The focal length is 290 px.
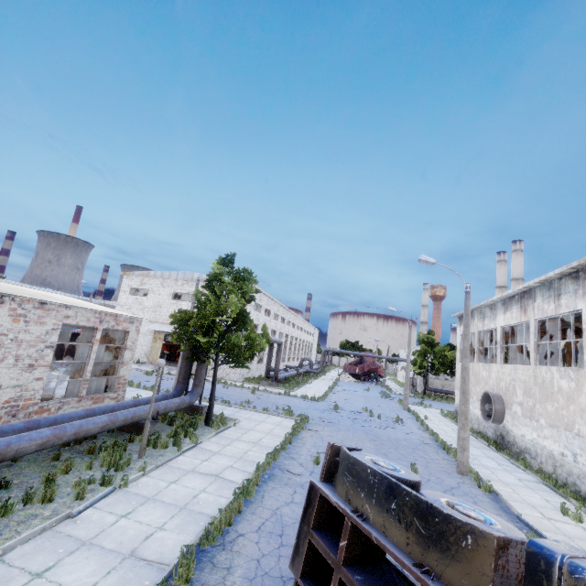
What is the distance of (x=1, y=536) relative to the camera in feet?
19.6

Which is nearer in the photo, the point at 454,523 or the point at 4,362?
the point at 454,523

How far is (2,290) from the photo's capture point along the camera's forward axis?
10.2 meters

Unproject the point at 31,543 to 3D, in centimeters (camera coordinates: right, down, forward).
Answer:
(-527, 505, 591)

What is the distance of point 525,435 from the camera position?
648 inches

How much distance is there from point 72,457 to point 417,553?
9922mm

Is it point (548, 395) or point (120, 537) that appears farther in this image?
point (548, 395)

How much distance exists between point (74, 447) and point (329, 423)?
13950mm

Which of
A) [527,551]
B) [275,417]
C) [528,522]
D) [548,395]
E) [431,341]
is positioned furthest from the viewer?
[431,341]

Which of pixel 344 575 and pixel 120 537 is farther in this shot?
pixel 120 537

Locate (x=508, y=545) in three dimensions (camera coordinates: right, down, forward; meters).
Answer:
(2.42, 2.83, 3.29)

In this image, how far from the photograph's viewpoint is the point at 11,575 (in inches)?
202

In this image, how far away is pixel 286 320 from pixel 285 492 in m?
43.0

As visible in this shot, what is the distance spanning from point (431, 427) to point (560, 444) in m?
10.1

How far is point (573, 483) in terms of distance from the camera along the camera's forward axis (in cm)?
1265

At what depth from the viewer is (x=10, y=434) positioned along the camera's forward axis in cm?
830

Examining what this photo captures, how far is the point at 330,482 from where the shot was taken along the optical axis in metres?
5.57

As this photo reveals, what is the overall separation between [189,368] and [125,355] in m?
3.35

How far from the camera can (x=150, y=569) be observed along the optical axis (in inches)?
224

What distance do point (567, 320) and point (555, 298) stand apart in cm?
503

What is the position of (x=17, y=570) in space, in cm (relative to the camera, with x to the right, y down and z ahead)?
(-493, 498, 525)

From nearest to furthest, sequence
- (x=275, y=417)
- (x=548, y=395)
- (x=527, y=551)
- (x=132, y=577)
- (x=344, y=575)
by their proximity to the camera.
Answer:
(x=527, y=551) → (x=344, y=575) → (x=132, y=577) → (x=548, y=395) → (x=275, y=417)

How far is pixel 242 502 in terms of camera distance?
26.0 ft
